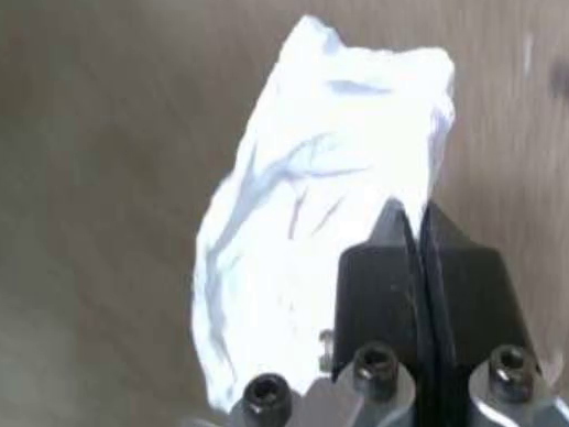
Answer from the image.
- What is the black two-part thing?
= A gripper's jaws
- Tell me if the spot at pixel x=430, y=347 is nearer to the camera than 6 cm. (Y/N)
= N
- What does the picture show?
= A black gripper is at a crumpled white item, like a tissue or thin bag, above a blurry brown surface.
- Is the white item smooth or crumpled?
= The white item is crumpled.
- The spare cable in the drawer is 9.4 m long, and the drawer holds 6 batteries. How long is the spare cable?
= 9.4 m
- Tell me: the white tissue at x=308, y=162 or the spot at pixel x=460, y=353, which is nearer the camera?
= spot at pixel x=460, y=353
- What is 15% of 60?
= 9
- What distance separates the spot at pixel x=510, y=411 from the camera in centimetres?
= 8.2
